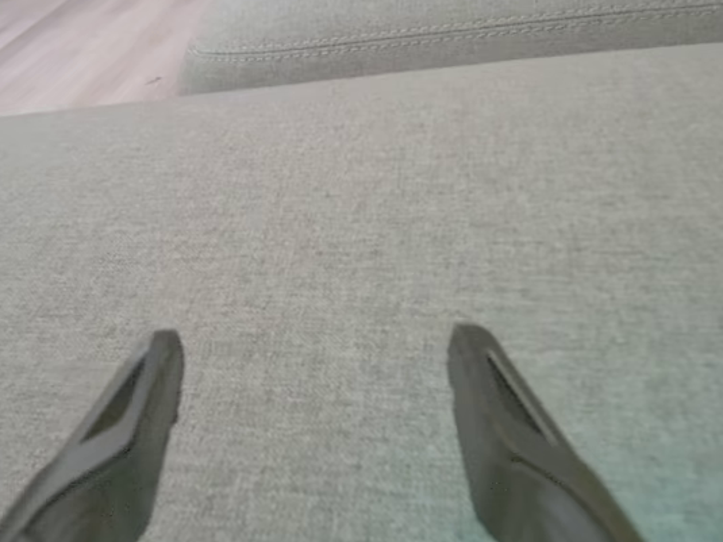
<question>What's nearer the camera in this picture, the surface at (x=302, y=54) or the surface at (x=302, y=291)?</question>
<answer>surface at (x=302, y=291)</answer>
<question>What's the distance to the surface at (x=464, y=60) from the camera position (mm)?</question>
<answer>429</answer>
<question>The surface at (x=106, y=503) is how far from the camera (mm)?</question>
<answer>76</answer>
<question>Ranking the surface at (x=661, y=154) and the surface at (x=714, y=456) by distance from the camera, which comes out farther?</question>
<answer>surface at (x=661, y=154)</answer>
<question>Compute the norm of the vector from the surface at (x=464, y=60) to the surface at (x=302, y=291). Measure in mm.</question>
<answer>311</answer>
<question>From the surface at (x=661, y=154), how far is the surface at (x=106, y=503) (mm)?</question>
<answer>173</answer>
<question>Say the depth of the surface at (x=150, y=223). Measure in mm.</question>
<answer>196</answer>
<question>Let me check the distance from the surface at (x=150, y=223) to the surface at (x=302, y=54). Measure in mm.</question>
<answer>281</answer>
